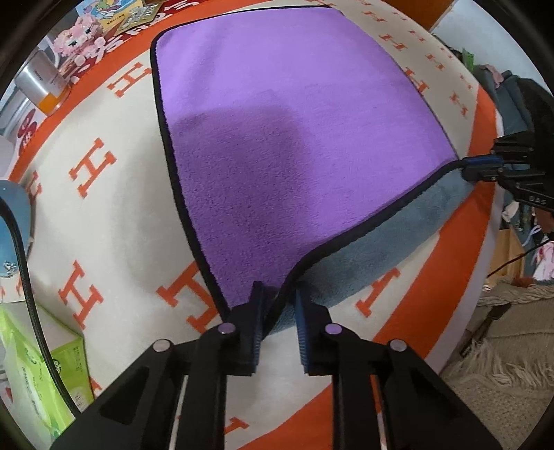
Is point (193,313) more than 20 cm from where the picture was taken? No
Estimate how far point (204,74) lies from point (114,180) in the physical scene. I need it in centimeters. 11.8 cm
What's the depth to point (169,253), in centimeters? 13.1 cm
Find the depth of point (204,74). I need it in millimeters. 142 mm
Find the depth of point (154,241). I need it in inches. 5.1 in
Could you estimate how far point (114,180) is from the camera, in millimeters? 130 mm
